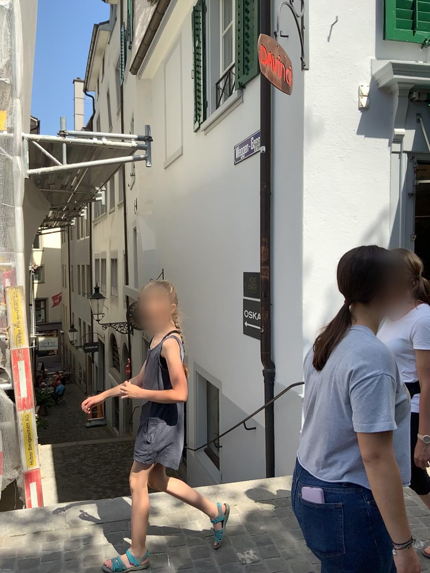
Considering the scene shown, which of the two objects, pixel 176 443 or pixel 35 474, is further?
pixel 35 474

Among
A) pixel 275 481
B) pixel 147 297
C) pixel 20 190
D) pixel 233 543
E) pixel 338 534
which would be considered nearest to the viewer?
pixel 338 534

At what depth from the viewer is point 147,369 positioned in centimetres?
236

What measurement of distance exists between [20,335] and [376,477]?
3.20m

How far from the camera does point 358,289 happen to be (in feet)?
4.80

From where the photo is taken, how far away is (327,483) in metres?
1.39

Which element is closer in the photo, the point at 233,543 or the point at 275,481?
the point at 233,543

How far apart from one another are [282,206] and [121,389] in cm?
249

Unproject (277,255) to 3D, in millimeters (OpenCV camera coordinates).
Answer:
(565, -271, 4379)

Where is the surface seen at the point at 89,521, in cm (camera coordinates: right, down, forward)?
(-73, 136, 276)

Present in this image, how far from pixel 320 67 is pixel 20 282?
304 cm

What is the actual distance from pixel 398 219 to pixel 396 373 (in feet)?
9.49

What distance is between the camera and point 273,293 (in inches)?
177

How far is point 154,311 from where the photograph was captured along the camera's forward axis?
2326 millimetres

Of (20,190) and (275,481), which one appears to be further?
(20,190)

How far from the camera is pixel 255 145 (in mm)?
4879

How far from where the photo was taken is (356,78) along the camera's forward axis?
4074 millimetres

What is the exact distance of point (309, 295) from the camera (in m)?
4.14

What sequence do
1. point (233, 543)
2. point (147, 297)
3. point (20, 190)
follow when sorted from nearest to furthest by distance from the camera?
1. point (147, 297)
2. point (233, 543)
3. point (20, 190)

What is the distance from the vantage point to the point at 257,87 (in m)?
4.85

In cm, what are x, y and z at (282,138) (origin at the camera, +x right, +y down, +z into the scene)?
(59, -130, 425)

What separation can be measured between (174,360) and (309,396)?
0.97 metres

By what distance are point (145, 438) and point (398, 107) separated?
3.44 metres
